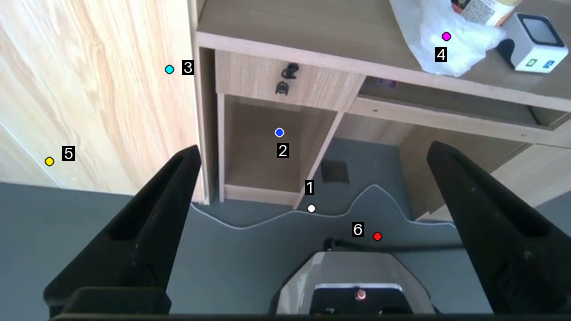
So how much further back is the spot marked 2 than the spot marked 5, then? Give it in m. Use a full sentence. Compared with the spot marked 5, the spot marked 2 is farther from the lens by 0.35 m.
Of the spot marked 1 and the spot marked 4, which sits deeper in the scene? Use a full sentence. Of the two, the spot marked 1 and the spot marked 4, the farther is the spot marked 1.
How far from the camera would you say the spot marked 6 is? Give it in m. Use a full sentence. The camera sees the spot marked 6 at a depth of 1.13 m.
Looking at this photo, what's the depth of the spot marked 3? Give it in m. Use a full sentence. The z-distance from the camera to the spot marked 3 is 0.55 m.
